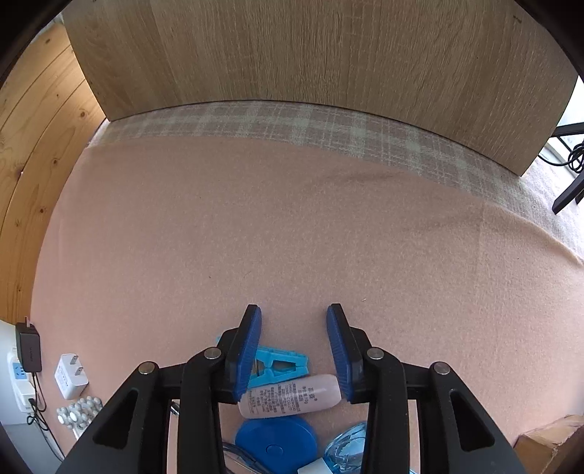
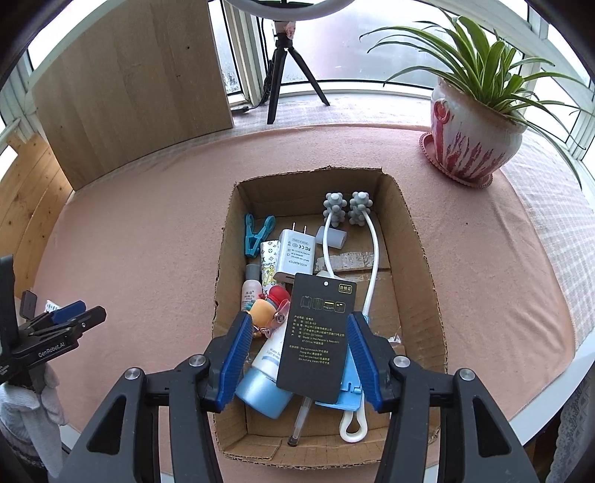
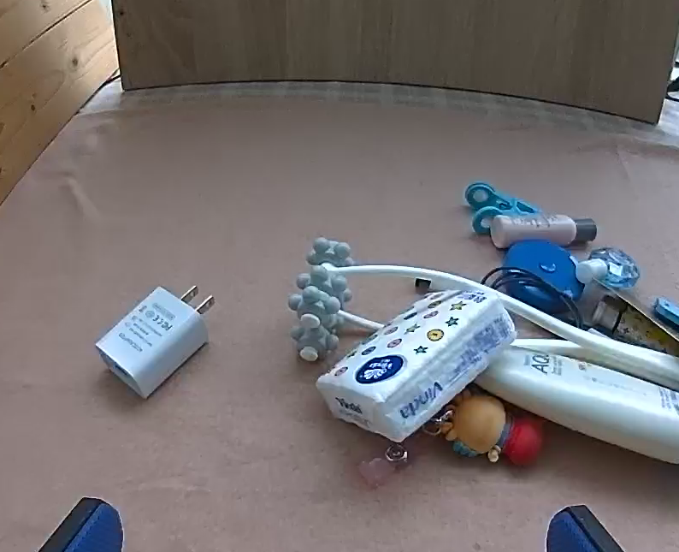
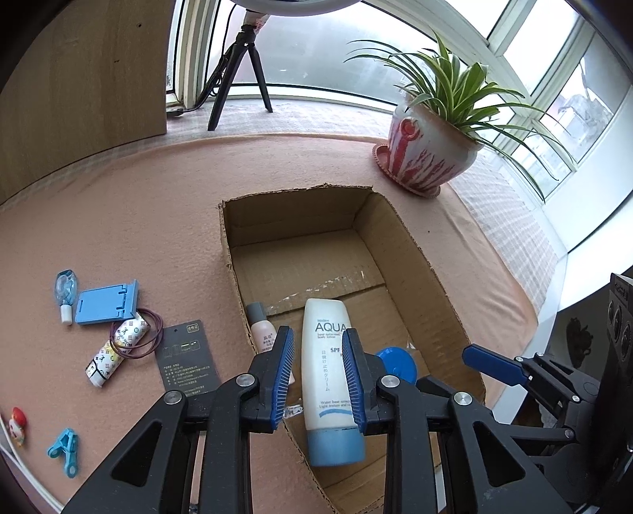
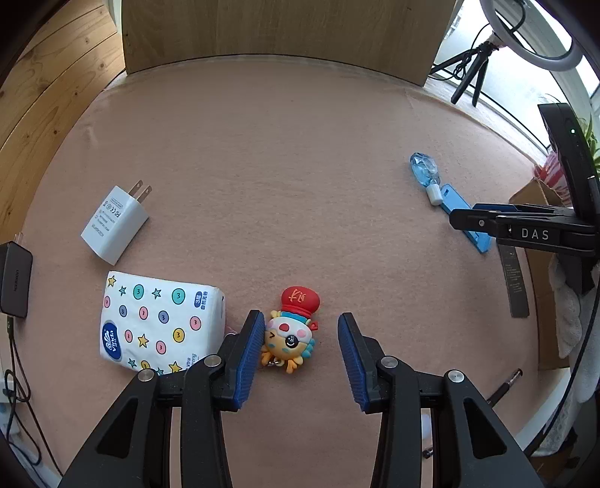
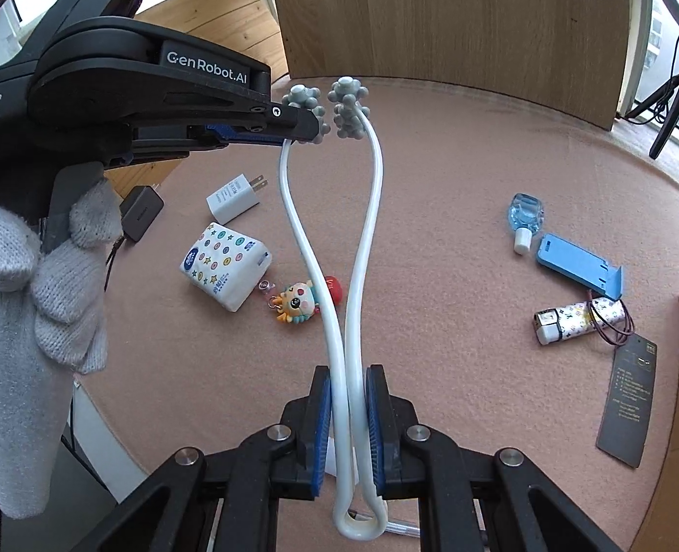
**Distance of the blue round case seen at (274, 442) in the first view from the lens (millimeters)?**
90 mm.

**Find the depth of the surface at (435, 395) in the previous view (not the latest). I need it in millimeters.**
60 mm.

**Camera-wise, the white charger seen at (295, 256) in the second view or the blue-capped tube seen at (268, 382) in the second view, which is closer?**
The blue-capped tube.

